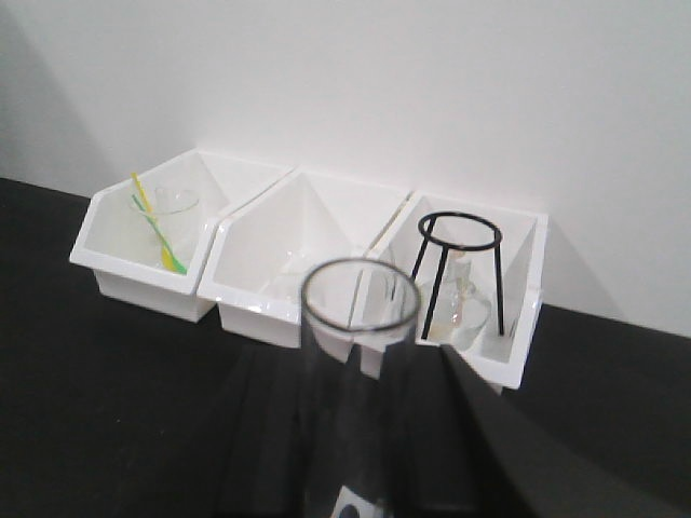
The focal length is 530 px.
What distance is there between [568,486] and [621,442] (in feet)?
1.550

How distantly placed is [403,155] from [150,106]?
365 millimetres

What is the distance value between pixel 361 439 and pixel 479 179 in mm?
563

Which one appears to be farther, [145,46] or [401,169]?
[145,46]

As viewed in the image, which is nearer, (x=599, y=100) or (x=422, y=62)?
(x=599, y=100)

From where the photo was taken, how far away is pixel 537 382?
53.0 cm

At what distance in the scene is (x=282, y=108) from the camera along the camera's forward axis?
0.678 metres

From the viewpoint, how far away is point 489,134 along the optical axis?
1.972 feet

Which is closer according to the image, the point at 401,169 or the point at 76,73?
the point at 401,169

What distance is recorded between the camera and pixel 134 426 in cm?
45.2

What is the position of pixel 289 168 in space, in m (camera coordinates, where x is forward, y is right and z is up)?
(0.703, -0.072, 0.097)

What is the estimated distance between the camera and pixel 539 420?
48.5cm

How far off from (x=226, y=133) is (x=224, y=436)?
67.7 centimetres

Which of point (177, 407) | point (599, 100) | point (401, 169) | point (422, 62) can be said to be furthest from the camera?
point (401, 169)

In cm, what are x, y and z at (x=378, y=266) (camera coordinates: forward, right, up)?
(11.4, 0.7, -0.5)

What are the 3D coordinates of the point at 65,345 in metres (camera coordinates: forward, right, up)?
(0.541, -0.279, -0.103)

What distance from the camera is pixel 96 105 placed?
2.561ft

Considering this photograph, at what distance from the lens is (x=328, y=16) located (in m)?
0.609

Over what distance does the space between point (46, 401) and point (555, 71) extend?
0.575 metres

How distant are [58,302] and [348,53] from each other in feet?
1.420

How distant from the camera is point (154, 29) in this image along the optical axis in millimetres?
695

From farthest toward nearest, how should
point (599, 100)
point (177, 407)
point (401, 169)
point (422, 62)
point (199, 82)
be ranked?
1. point (199, 82)
2. point (401, 169)
3. point (422, 62)
4. point (599, 100)
5. point (177, 407)

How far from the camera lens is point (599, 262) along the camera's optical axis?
0.618 meters
